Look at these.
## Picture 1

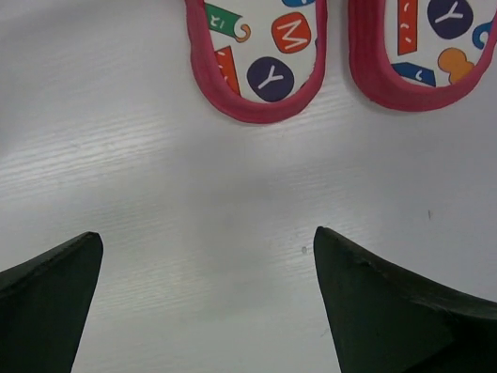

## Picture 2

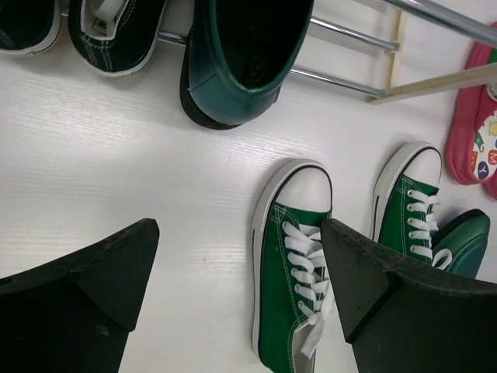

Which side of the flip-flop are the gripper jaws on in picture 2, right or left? left
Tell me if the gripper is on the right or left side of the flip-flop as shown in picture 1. left
